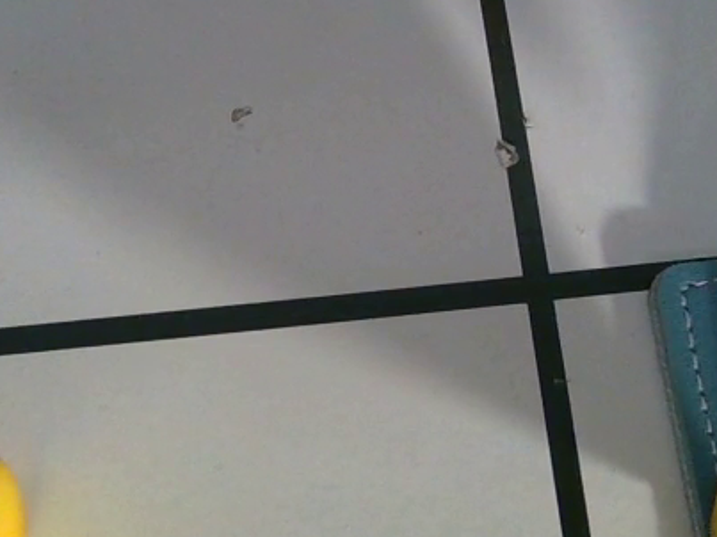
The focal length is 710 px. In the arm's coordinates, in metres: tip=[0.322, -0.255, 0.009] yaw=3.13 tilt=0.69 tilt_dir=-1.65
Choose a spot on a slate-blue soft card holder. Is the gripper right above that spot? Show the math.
Slate-blue soft card holder: at (698, 297)
Spot straight below the gripper: (365, 497)
Offset right in the picture: about 0.048 m
Offset up in the picture: about 0.028 m
Picture right, in the arm's axes = (cos(yaw), sin(yaw)) = (cos(3.13), sin(3.13)) = (-1.000, 0.012)
Picture up, in the arm's axes = (-sin(yaw), cos(yaw)) = (-0.012, -1.000)
Move = offset right * picture right + offset up * picture up = 0.048 * (-1.000, 0.012) + 0.028 * (-0.012, -1.000) = (-0.048, -0.027) m
Target = tip + move = (0.322, -0.255) + (-0.048, -0.027) = (0.274, -0.282) m
Length of the move = sqrt((-0.048)^2 + (-0.027)^2) = 0.055 m
Lined up (within 0.02 m)? 0.055 >= 0.02, so no
